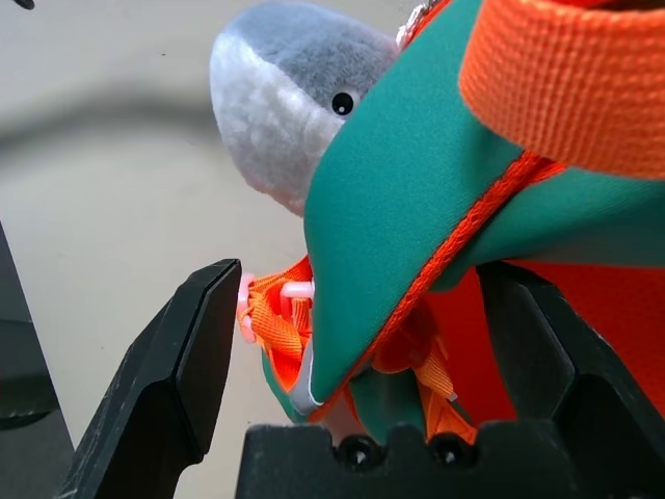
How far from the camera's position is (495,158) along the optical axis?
0.082 m

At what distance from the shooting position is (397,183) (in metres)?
0.090

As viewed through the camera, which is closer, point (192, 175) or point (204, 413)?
point (204, 413)

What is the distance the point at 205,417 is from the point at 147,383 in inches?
0.86

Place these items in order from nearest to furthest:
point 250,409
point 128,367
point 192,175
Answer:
point 128,367 → point 250,409 → point 192,175

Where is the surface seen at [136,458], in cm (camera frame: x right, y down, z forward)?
(-3.4, 3.7, 7.2)

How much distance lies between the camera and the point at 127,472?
2.71 inches

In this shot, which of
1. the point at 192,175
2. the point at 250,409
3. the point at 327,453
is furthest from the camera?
the point at 192,175

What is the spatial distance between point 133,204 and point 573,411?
35.7 cm

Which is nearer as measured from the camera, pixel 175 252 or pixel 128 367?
pixel 128 367

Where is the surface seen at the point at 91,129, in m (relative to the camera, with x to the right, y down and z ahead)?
(-0.243, -0.124, 0.420)

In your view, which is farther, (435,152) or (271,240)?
(271,240)

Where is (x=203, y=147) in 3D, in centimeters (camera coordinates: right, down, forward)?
(-12.4, -10.3, 41.1)

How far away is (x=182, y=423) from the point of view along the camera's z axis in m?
0.086

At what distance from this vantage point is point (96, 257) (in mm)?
315

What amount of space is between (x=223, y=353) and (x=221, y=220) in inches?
9.93

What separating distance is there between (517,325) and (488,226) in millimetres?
27

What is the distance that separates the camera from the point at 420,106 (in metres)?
0.087

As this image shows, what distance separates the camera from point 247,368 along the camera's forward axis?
0.265m

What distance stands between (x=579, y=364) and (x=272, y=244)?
276 mm

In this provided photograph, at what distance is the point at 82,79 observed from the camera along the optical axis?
0.476m

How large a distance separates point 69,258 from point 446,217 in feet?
1.042

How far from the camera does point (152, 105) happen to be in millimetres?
452
